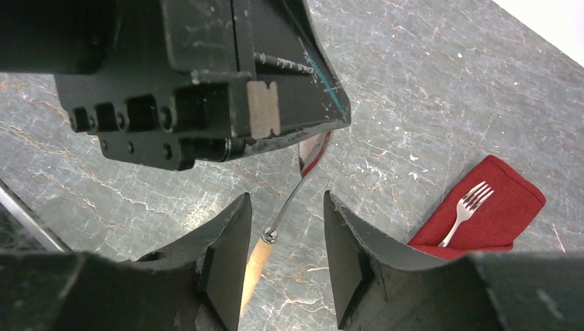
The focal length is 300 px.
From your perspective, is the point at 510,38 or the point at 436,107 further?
the point at 510,38

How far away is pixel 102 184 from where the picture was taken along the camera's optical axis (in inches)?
13.02

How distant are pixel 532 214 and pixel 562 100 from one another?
0.753 feet

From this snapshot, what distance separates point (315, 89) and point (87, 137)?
336 millimetres

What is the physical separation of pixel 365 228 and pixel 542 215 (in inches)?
17.24

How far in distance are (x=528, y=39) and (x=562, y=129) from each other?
6.47 inches

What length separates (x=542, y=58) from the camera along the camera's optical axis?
489mm

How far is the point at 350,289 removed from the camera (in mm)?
78

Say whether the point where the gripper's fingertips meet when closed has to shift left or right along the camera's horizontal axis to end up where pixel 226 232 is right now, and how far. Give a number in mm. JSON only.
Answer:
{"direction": "left", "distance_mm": 19}

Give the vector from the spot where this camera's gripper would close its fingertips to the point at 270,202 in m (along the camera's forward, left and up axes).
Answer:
(0.203, 0.021, -0.025)

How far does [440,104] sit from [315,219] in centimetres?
25.4

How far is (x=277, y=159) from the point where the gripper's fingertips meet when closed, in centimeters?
22.2

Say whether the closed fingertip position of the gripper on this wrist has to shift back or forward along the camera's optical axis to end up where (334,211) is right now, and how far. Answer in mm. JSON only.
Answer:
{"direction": "back", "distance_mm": 29}

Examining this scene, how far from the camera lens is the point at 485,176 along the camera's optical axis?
37.8cm

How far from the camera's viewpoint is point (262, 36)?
91 millimetres

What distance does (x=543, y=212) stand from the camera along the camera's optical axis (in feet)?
1.316

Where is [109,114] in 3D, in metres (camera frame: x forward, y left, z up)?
(0.080, 0.049, 0.014)

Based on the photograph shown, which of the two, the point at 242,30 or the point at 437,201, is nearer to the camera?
the point at 242,30

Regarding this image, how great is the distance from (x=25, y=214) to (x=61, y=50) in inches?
13.57

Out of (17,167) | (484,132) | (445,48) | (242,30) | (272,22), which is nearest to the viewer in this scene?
(242,30)

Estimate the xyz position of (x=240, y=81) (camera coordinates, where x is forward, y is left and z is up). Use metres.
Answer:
(0.067, 0.011, 0.019)

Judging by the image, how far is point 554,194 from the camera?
0.412m

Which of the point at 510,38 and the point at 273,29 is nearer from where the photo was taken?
the point at 273,29

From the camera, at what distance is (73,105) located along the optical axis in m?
0.086

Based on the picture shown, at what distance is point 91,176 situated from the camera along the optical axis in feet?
1.088

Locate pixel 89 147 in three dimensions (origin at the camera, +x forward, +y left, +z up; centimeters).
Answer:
(34.1, 23.2, 2.2)

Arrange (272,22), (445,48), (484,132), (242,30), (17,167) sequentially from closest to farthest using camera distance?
1. (242,30)
2. (272,22)
3. (17,167)
4. (484,132)
5. (445,48)
